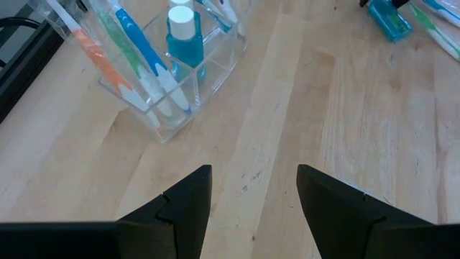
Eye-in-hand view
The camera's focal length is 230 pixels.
<question>Straight-line distance from the fingertips of the gripper to the toothbrush seen at 133,31: greater than 10 inches?</question>
<answer>no</answer>
<question>Along the horizontal axis, does the white cap seen at 181,14 sit right of the gripper?</question>
<answer>no</answer>
<question>The small teal-filled bottle seen at 184,37 needs to end up where the white cap seen at 181,14 is; how far left/right, up/down and forward/back should it go by the camera's axes? Answer in inches.</question>
<answer>0.0 left, 0.6 up, 0.4 back</answer>
